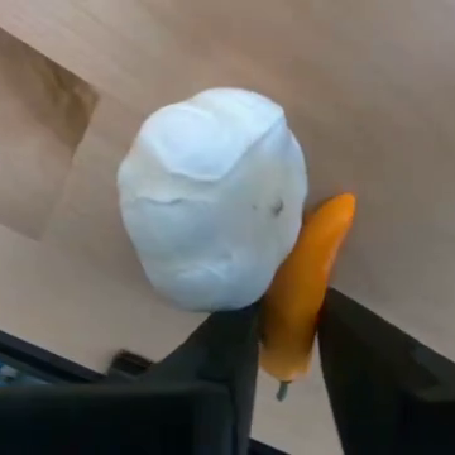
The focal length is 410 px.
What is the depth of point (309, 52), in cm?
7.4
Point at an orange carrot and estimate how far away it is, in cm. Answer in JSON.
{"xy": [295, 296], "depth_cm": 9.0}
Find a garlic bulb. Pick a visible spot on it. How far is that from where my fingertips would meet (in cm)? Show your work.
Where the fingertips would meet: at (293, 299), depth ≈ 10.9 cm
Garlic bulb: at (210, 175), depth ≈ 6.0 cm
Ahead = object depth - fingertip depth = 6.0 - 10.9 = -4.9 cm
Right of the fingertips ≈ -1.7 cm
Down from the fingertips ≈ -2.6 cm
Distance = √(ahead² + right² + down²) = √((-4.9)² + (-1.7)² + (-2.6)²) = 5.8 cm
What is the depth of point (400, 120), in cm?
7.9
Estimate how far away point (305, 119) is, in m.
0.081
